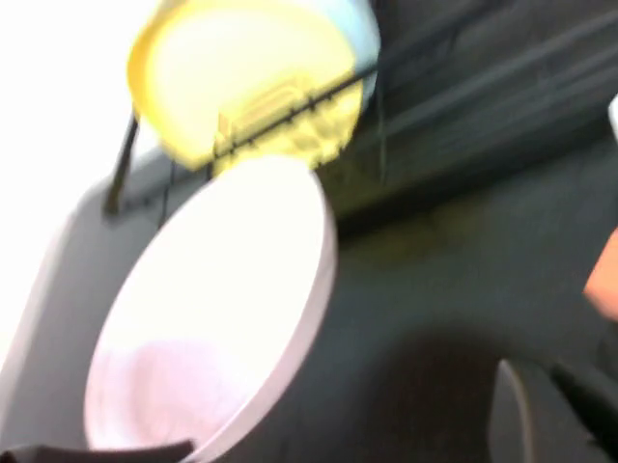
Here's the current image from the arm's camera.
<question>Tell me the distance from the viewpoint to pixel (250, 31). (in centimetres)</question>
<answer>45.1</answer>
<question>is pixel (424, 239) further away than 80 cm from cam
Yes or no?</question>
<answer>No.</answer>
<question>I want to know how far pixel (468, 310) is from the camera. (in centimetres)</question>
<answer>37.0</answer>
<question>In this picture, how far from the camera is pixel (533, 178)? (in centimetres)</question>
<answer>38.5</answer>
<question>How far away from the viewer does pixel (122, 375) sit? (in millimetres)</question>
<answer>351</answer>
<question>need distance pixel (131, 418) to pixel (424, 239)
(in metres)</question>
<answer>0.225</answer>
